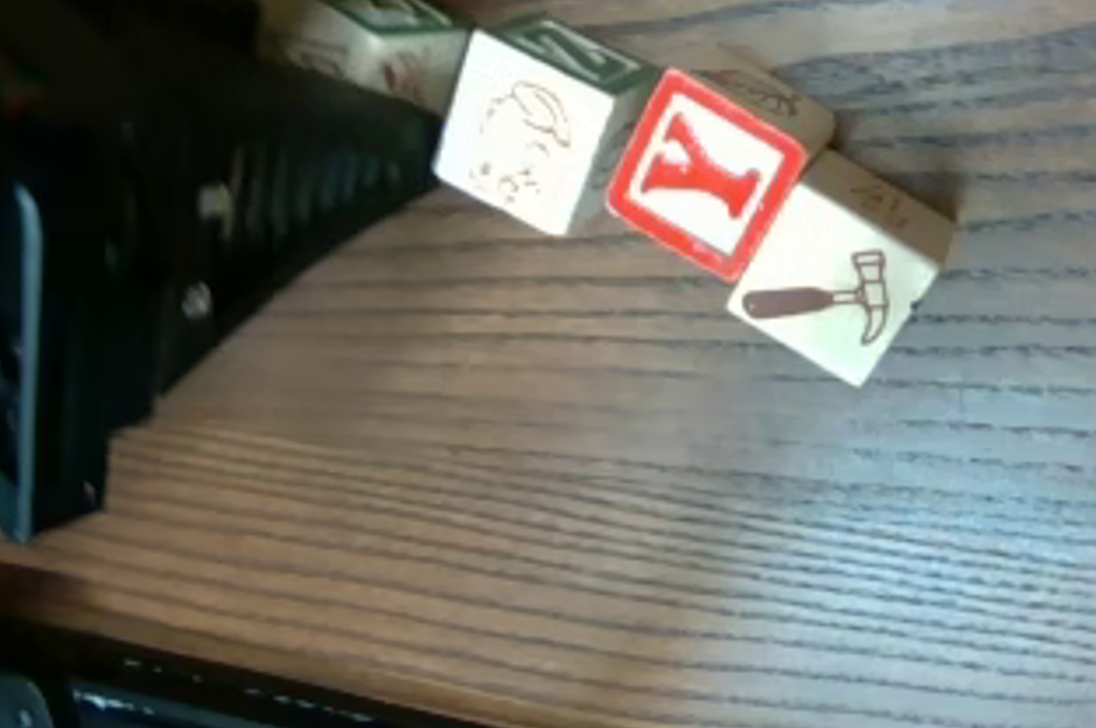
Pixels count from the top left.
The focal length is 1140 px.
Q1. Grasp planning: width of the hammer block at x=856, y=246?
A1. 2.9 centimetres

Q2. Distance of the hammer block at x=856, y=246 from the lens?
A2. 20.4 centimetres

